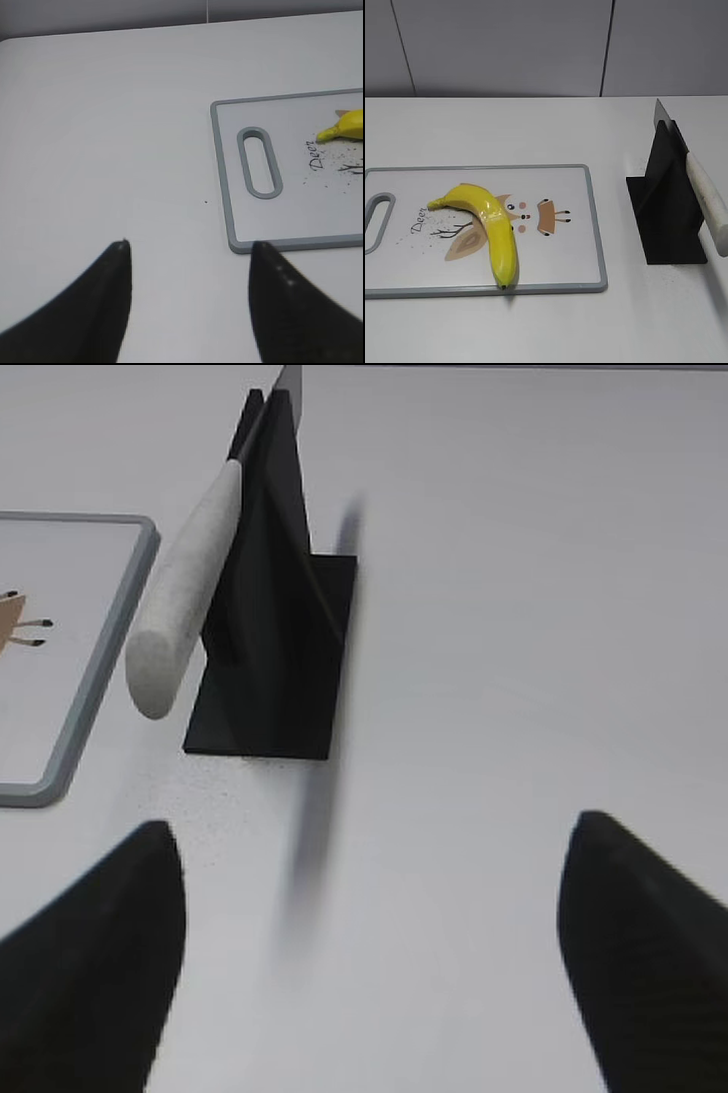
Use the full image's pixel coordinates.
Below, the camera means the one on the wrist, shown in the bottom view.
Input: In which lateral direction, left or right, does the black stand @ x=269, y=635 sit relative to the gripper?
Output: left
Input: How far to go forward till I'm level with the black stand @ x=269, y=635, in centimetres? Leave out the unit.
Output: 27.5
